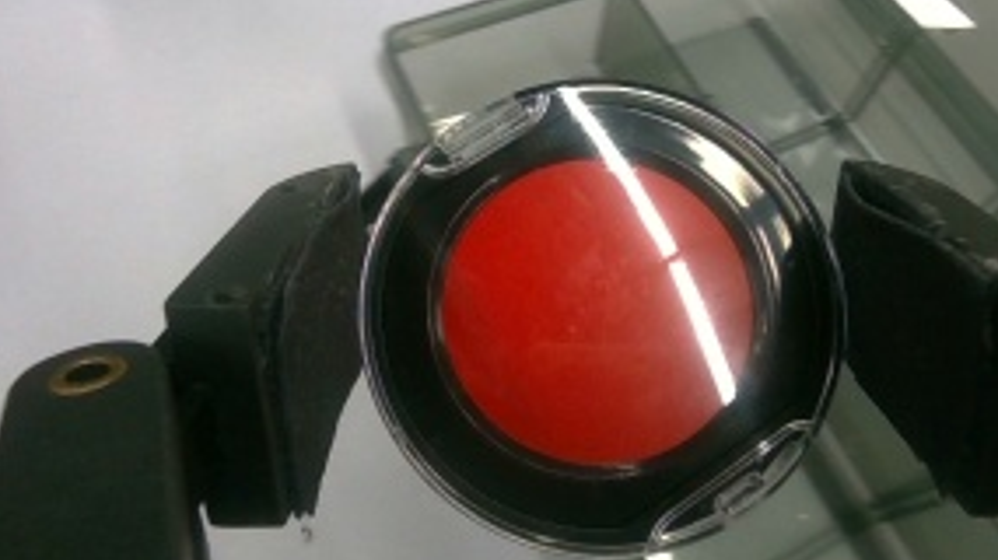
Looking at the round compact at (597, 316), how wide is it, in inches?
about 2.1 inches
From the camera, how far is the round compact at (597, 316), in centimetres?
about 8.4 centimetres
